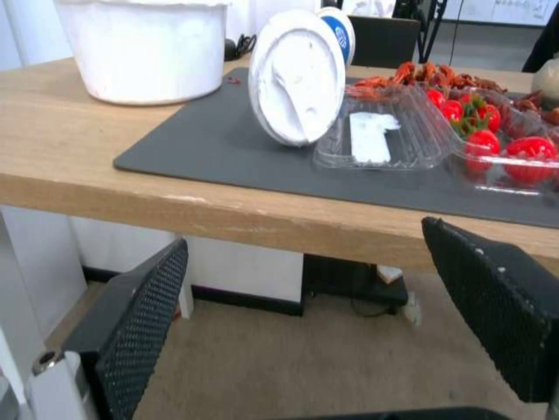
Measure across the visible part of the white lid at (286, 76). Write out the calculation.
Actual span ≈ 8.4 cm
Endpoints: (249, 73), (344, 82)
Span in the image = √((344 - 249)² + (82 - 73)²) = 95 px
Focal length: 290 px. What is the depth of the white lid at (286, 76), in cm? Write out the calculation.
Depth = focal length · actual span / span in the image = 290 · 8.4 / 95 = 25.6 cm
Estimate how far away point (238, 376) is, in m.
0.92
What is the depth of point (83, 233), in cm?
108.6
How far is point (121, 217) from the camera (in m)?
0.22
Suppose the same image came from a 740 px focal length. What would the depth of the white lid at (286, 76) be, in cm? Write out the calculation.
Depth = focal length · actual span / span in the image = 740 · 8.4 / 95 = 65.4 cm
